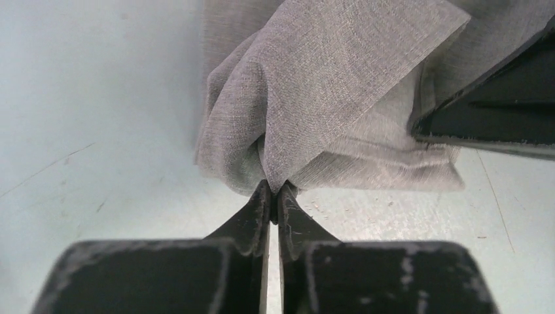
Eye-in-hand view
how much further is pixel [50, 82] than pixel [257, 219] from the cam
0.133 meters

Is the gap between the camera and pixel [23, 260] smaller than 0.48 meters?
yes

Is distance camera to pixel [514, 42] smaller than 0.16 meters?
no

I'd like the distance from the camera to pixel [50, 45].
0.226 meters

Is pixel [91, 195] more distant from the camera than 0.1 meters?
yes

